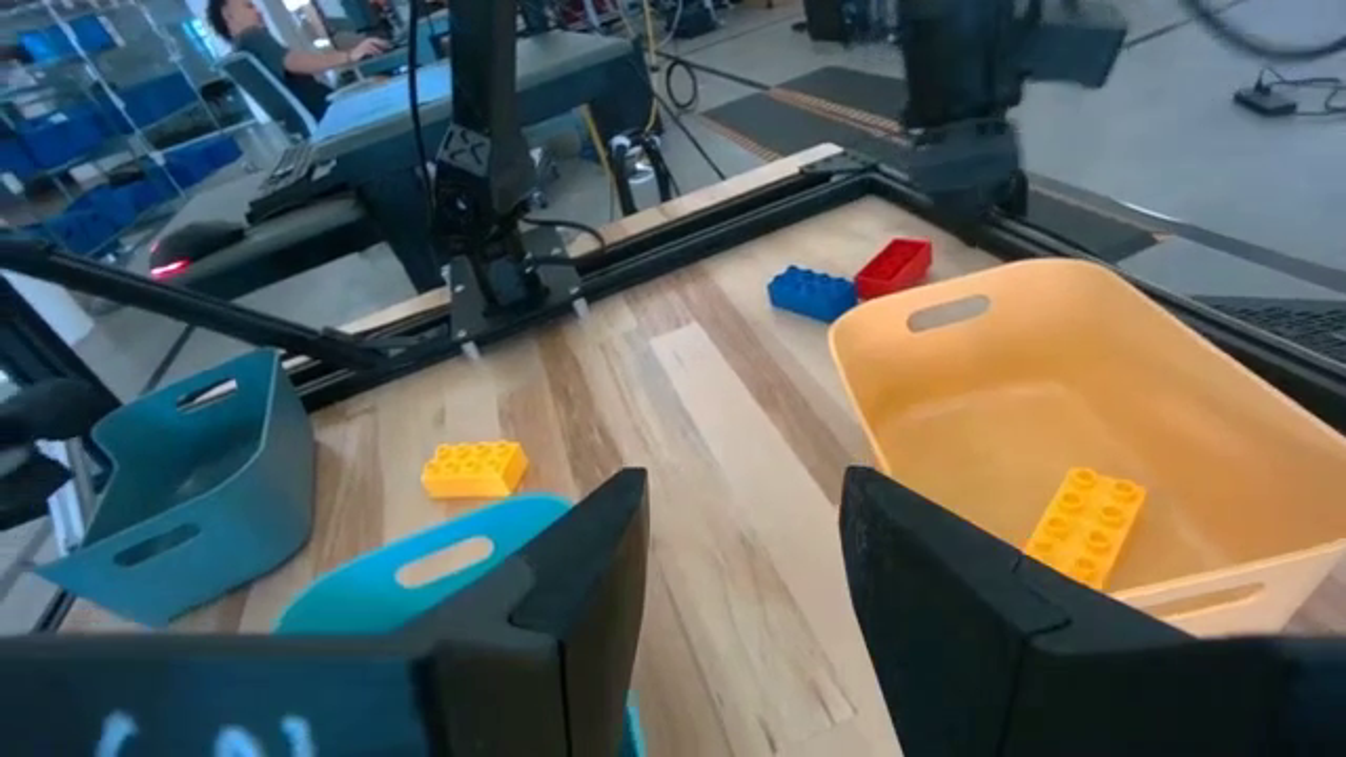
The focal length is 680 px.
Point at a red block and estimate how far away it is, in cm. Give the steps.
Location: (894, 272)
Opposite edges: (857, 277), (930, 253)
Size in pixels = √((930 − 857)² + (277 − 253)²) = 77 px
Physical size ≈ 6.1 cm
Depth = focal length × physical size / size in pixels = 680 × 6.1 / 77 = 53.9 cm
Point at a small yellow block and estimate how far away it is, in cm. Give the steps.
Location: (474, 469)
Opposite edges: (423, 469), (524, 469)
Size in pixels = 524 − 423 = 101 px
Physical size ≈ 6.9 cm
Depth = focal length × physical size / size in pixels = 680 × 6.9 / 101 = 46.5 cm
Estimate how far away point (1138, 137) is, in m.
2.608
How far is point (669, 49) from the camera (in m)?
5.218
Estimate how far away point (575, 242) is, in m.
0.716
